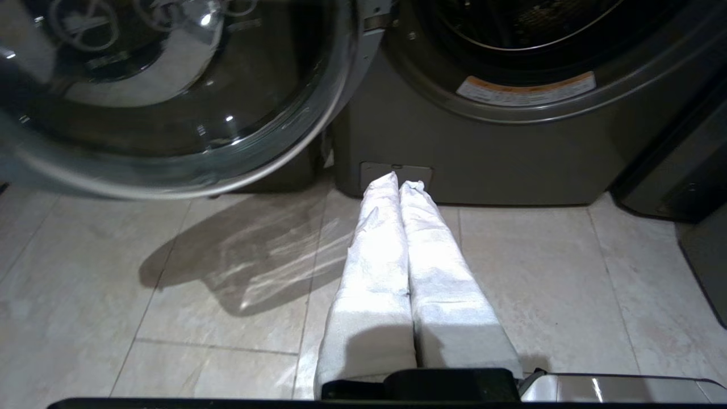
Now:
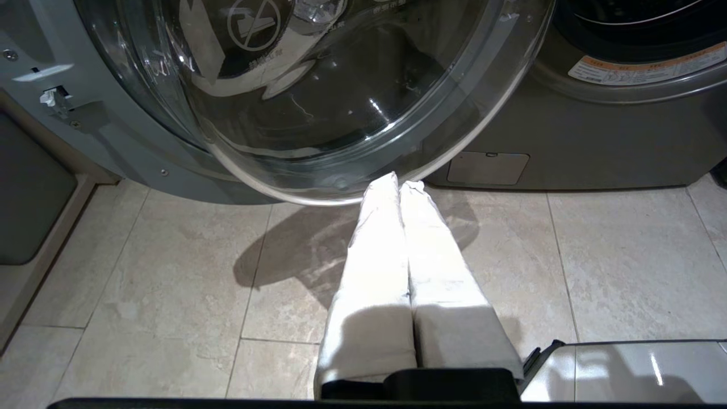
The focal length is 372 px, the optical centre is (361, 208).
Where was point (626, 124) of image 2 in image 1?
[516, 142]
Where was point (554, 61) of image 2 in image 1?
[442, 80]
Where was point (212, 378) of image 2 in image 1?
[98, 379]
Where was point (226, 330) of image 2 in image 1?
[121, 331]
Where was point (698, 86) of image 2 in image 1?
[575, 110]
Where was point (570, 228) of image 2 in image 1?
[476, 241]
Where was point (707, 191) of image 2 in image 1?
[606, 210]
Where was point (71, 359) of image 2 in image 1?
out of view
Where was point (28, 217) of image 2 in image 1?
out of view
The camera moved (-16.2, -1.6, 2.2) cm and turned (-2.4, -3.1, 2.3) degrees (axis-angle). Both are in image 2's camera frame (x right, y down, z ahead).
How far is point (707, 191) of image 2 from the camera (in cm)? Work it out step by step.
Match in image 1: (606, 210)
Lens distortion: too large to triangulate
Depth by eye ~ 89.3 cm
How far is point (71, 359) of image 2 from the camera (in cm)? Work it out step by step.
Match in image 1: out of view, so can't triangulate
Depth by eye ~ 76.8 cm
